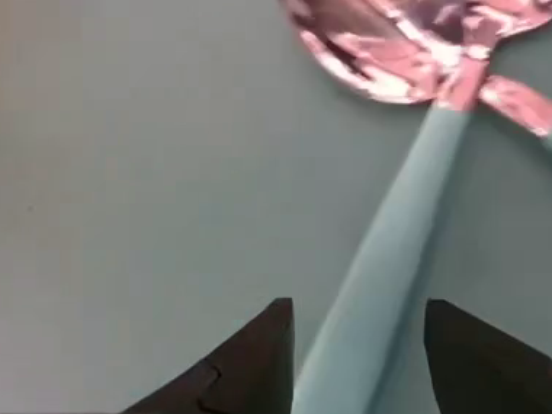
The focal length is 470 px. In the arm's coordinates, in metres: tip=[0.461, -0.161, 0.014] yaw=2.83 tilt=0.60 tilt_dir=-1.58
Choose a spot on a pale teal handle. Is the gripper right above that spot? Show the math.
Pale teal handle: at (346, 362)
Spot straight below the gripper: (368, 321)
Error right in the picture ≈ -0.006 m
Error up in the picture ≈ -0.010 m
Picture right, in the arm's axes = (cos(yaw), sin(yaw)) = (cos(2.83), sin(2.83)) = (-0.952, 0.307)
Picture up, in the arm's axes = (-sin(yaw), cos(yaw)) = (-0.307, -0.952)
Move = error right × picture right + error up × picture up = -0.006 × (-0.952, 0.307) + (-0.010) × (-0.307, -0.952) = (0.009, 0.008) m
Goal = tip + move = (0.461, -0.161) + (0.009, 0.008) = (0.470, -0.153) m
Distance to move = √(0.009² + 0.008²) = 0.012 m
Lined up (within 0.02 m)? 0.012 < 0.02, so yes
